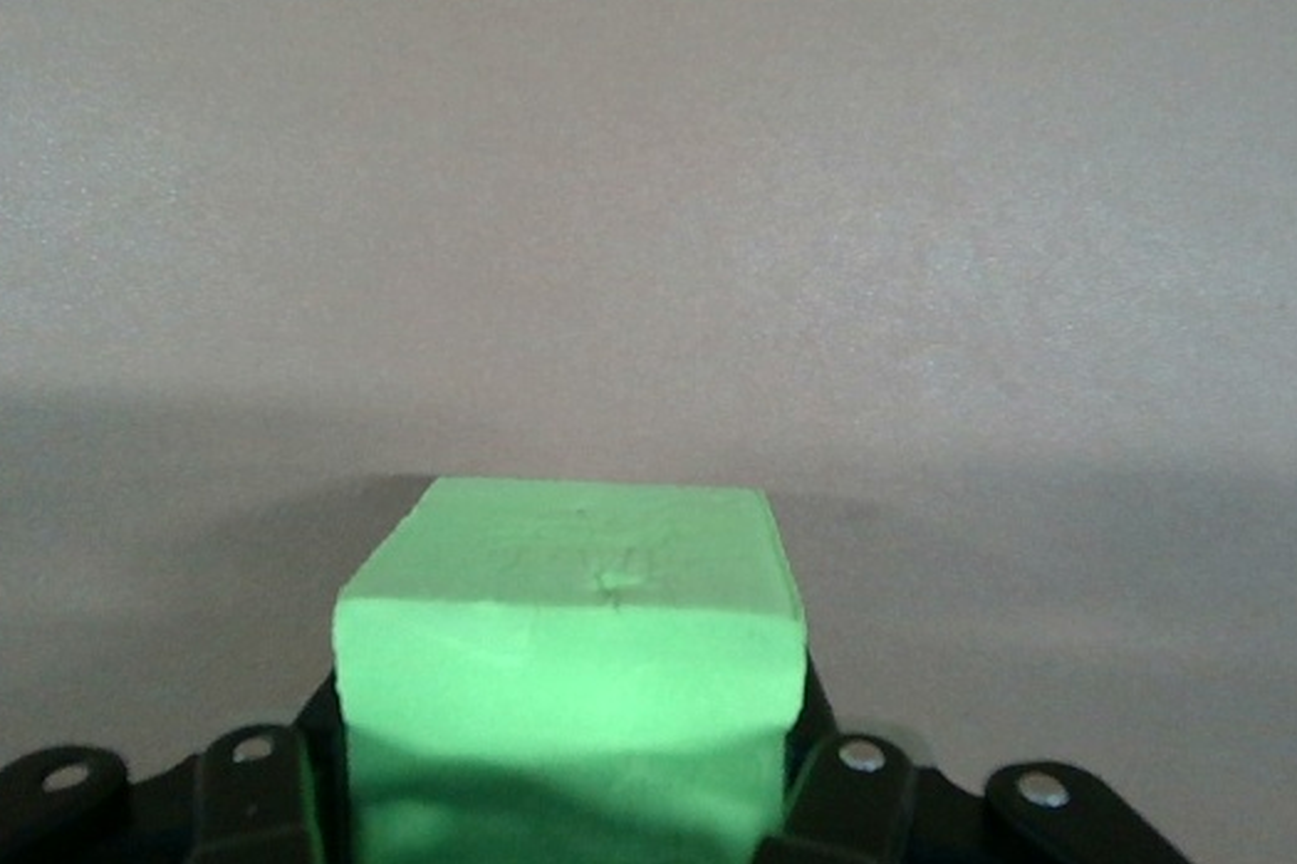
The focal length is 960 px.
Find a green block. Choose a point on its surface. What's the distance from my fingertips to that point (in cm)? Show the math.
Where the fingertips would meet: at (583, 692), depth ≈ 16.4 cm
Green block: at (573, 659), depth ≈ 11.4 cm
Ahead = object depth - fingertip depth = 11.4 - 16.4 = -5.0 cm
Right of the fingertips ≈ 0.2 cm
Down from the fingertips ≈ -2.3 cm
Distance = √(ahead² + right² + down²) = √((-5.0)² + 0.2² + (-2.3)²) = 5.5 cm
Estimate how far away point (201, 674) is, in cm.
19.4
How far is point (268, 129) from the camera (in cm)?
19.8
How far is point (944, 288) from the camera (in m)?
0.212
